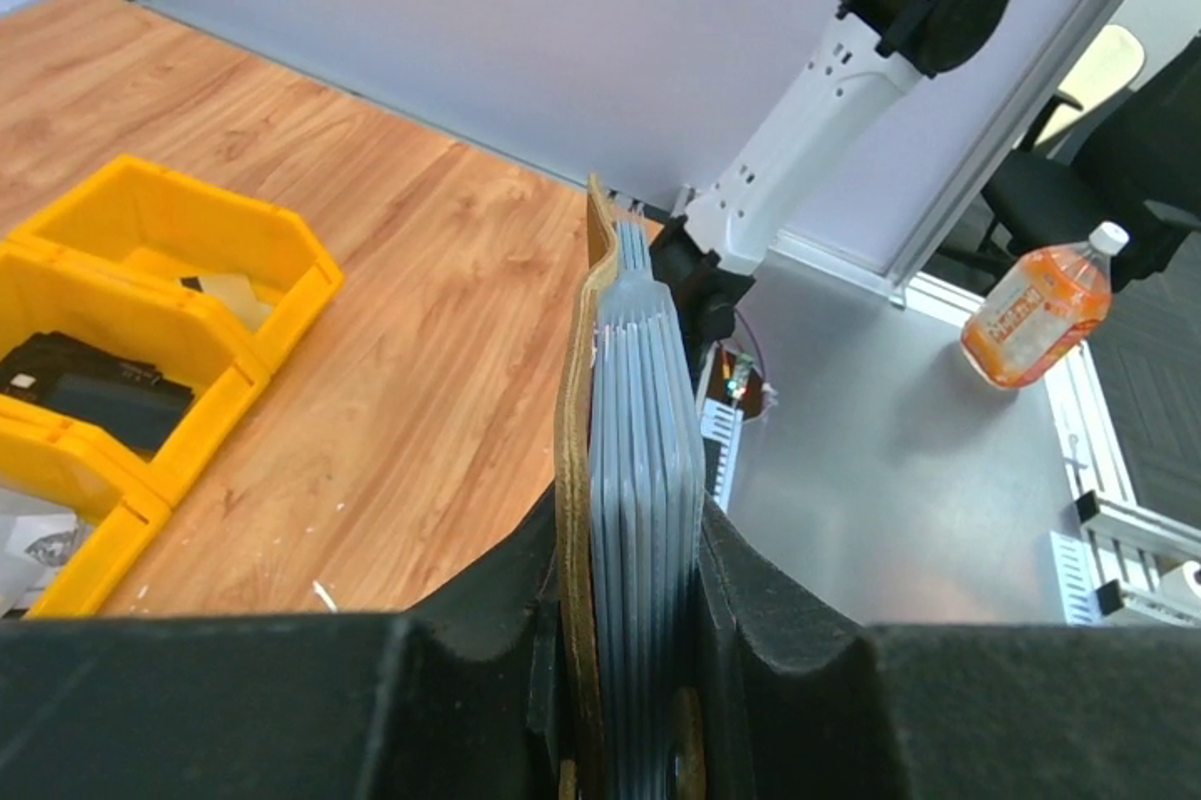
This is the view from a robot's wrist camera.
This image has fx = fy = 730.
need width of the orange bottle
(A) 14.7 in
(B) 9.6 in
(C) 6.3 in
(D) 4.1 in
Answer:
D
